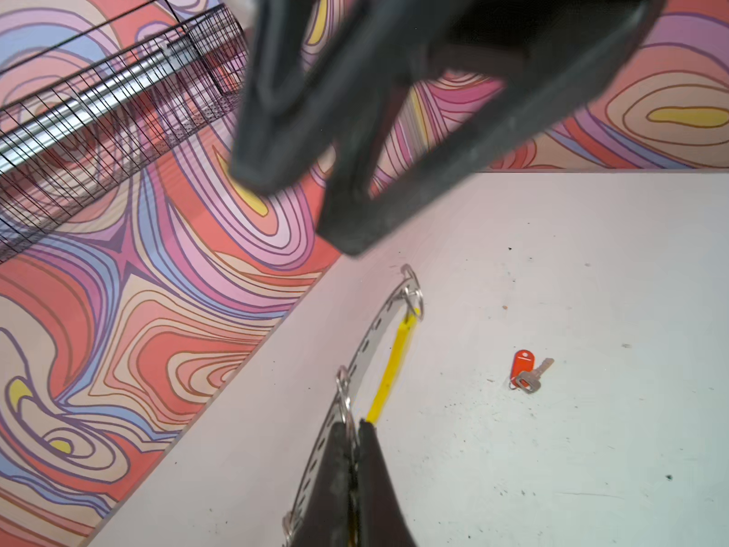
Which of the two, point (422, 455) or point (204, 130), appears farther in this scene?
point (204, 130)

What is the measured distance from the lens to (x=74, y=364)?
0.459 m

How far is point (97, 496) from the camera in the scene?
511mm

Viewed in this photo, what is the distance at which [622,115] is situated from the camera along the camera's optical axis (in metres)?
0.548

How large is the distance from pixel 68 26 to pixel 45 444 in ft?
1.864

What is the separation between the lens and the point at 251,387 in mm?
565

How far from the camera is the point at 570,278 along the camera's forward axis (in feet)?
1.478

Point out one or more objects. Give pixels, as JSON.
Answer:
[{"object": "keyring", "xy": [523, 367]}]

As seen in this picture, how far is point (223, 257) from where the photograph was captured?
585 millimetres

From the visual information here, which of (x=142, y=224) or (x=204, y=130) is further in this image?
(x=204, y=130)

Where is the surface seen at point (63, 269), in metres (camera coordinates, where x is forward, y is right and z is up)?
(0.431, -0.446, 0.006)

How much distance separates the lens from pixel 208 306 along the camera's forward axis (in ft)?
1.912

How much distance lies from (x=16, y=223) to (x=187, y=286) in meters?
0.232

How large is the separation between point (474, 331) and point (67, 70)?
25.87 inches

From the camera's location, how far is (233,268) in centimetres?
60.2

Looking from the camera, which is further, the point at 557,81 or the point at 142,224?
the point at 142,224

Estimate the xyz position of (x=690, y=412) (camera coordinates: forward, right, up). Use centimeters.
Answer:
(30.9, 31.1, -12.4)

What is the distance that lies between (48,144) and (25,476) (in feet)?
1.511
